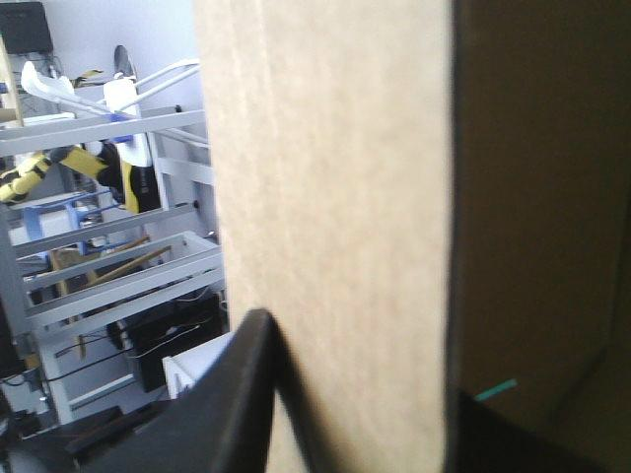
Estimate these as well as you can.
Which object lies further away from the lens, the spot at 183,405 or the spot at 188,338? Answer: The spot at 188,338.
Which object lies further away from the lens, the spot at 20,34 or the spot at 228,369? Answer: The spot at 20,34.
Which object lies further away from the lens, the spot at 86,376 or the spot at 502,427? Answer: The spot at 86,376.
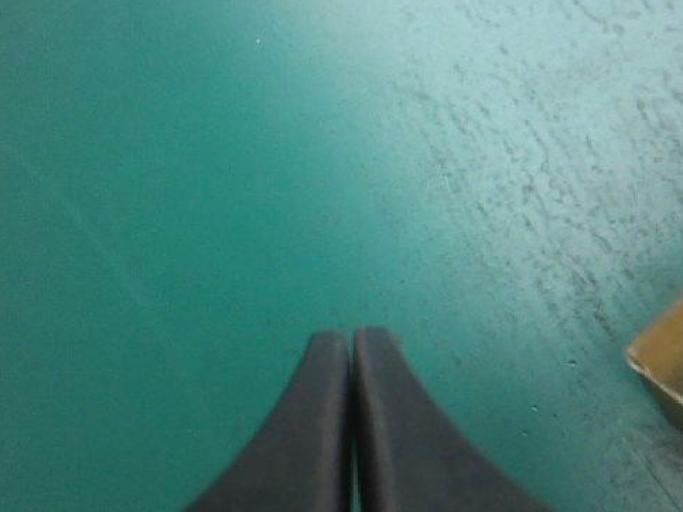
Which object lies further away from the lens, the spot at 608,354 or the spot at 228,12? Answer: The spot at 228,12.
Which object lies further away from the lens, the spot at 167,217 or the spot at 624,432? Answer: The spot at 167,217.
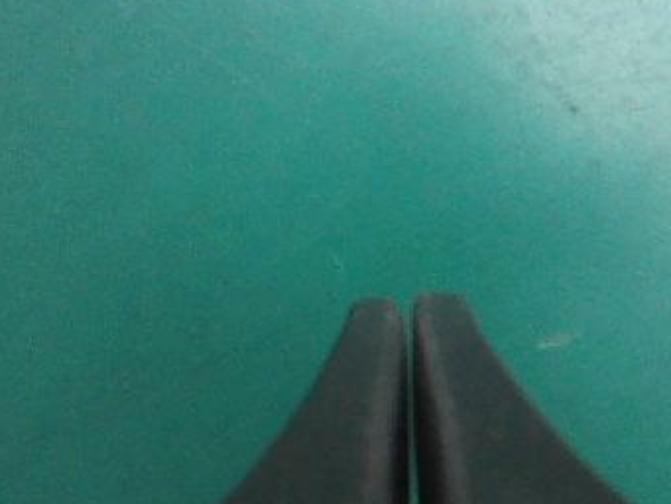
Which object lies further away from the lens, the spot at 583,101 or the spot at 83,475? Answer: The spot at 83,475.
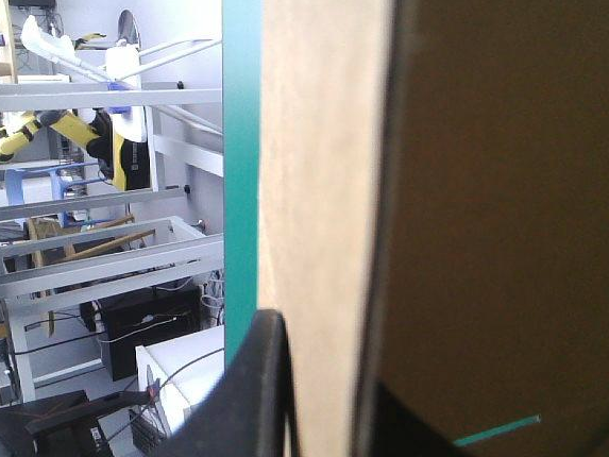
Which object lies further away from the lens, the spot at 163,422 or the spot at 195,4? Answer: The spot at 195,4.
